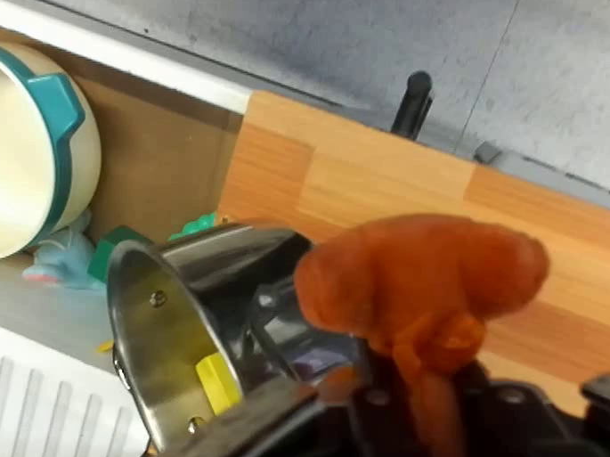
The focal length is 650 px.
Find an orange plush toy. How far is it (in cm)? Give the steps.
Pixel: (421, 275)
Edge pixels: (294, 275), (478, 354)
Size in the image = sqrt((478 - 294)^2 + (354 - 275)^2) = 200 px
Real size: about 4.5 cm
Distance = focal length * real size / size in the image = 650 * 4.5 / 200 = 14.6 cm
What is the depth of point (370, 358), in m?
0.148
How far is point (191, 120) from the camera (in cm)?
40.2
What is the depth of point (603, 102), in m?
0.835
